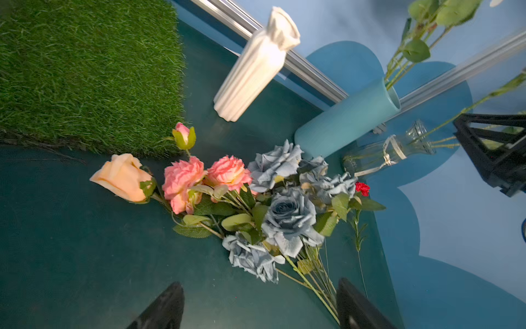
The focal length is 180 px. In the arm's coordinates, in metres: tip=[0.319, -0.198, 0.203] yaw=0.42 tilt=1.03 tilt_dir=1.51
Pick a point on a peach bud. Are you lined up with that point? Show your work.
Peach bud: at (122, 178)
Going straight down, the gripper lands at: (169, 270)
Error right in the picture ~ -0.072 m
Error up in the picture ~ 0.086 m
Picture right, in the arm's axes = (cos(yaw), sin(yaw)) = (cos(0.42), sin(0.42)) = (0.913, 0.408)
Picture up, in the arm's axes = (-sin(yaw), cos(yaw)) = (-0.408, 0.913)
Move = error right * picture right + error up * picture up = -0.072 * (0.913, 0.408) + 0.086 * (-0.408, 0.913) = (-0.101, 0.049) m
Goal = tip + move = (0.319, -0.198) + (-0.101, 0.049) = (0.218, -0.149) m
Distance to move = sqrt((-0.101)**2 + 0.049**2) = 0.112 m
Lined up (within 0.02 m)? 0.112 >= 0.02, so no
